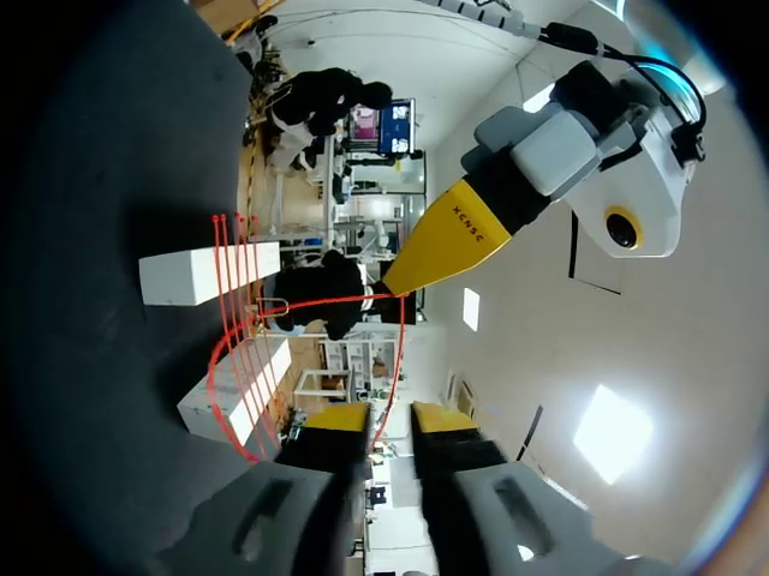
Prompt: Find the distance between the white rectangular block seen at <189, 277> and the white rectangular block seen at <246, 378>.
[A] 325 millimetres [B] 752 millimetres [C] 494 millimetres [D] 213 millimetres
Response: [D] 213 millimetres

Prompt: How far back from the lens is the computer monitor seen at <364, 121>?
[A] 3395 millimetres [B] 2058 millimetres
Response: [B] 2058 millimetres

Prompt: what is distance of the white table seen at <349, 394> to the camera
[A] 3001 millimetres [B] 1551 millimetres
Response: [A] 3001 millimetres

